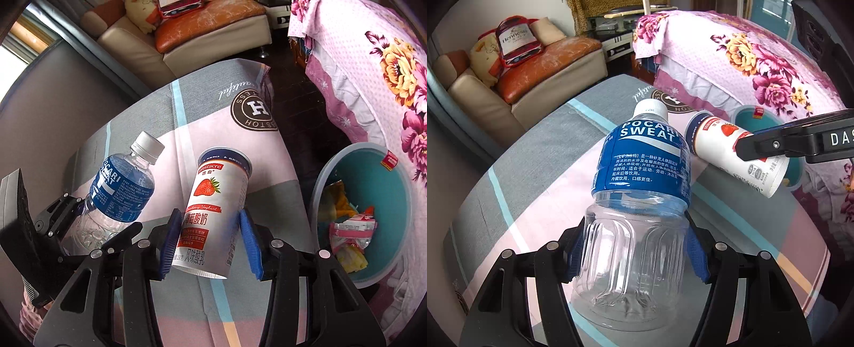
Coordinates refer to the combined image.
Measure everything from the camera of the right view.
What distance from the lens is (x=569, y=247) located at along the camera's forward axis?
0.244 feet

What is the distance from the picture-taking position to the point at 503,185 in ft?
0.68

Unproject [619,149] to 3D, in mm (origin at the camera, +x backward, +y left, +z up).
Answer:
(-90, 9, 14)

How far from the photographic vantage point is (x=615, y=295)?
68mm

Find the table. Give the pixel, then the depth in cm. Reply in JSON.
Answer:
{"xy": [539, 149], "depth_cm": 23.2}

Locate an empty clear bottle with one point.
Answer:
(637, 203)

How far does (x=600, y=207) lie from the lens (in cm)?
8.7

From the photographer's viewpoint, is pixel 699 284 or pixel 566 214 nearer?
pixel 699 284

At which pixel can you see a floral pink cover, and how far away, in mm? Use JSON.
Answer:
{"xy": [747, 59], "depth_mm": 296}

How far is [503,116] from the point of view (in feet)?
1.92

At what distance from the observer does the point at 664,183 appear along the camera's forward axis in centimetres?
8.1

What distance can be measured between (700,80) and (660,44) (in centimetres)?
18.5

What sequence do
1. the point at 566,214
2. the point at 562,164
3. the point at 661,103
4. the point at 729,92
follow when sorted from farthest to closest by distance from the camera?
1. the point at 729,92
2. the point at 562,164
3. the point at 566,214
4. the point at 661,103

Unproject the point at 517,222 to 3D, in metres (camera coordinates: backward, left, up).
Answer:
(-0.179, 0.168, -0.070)

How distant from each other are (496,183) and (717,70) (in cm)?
63.6

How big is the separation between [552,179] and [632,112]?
0.524 ft

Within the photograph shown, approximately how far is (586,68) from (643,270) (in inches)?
40.19

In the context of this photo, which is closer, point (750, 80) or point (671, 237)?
point (671, 237)

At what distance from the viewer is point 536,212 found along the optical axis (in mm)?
184

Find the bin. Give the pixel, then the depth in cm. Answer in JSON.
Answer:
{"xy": [755, 117], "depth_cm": 33.7}

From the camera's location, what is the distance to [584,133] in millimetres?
235
